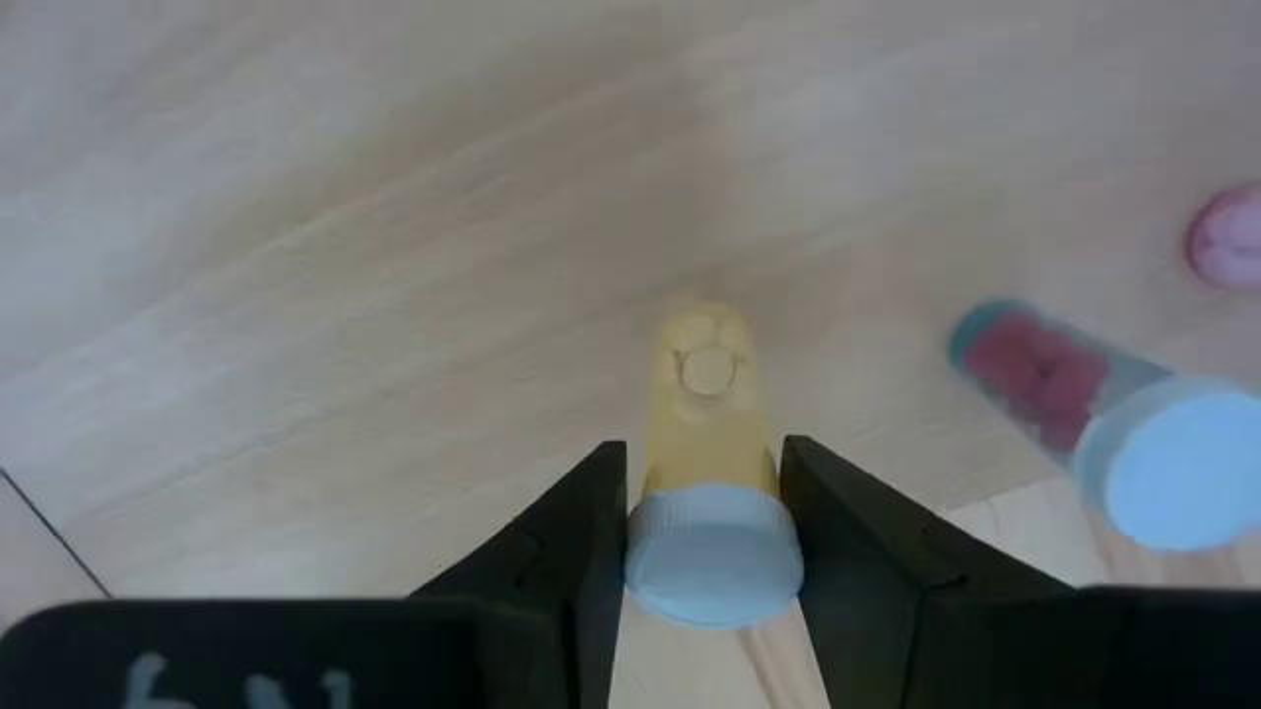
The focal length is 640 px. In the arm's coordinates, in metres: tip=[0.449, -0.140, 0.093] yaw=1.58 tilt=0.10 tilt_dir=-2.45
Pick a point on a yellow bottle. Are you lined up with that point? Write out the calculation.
Yellow bottle: pixel (700, 422)
Spot straight below the gripper: (702, 463)
Offset right in the picture ~ -0.001 m
Offset up in the picture ~ 0.008 m
Picture right, in the arm's axes = (cos(yaw), sin(yaw)) = (cos(1.58), sin(1.58)) = (-0.009, 1.000)
Picture up, in the arm's axes = (-sin(yaw), cos(yaw)) = (-1.000, -0.009)
Move = offset right * picture right + offset up * picture up = -0.001 * (-0.009, 1.000) + 0.008 * (-1.000, -0.009) = (-0.008, -0.001) m
New position = tip + move = (0.449, -0.140) + (-0.008, -0.001) = (0.441, -0.141) m
Distance to move = sqrt((-0.008)**2 + (-0.001)**2) = 0.008 m
Lined up (within 0.02 m)? 0.008 < 0.02, so yes
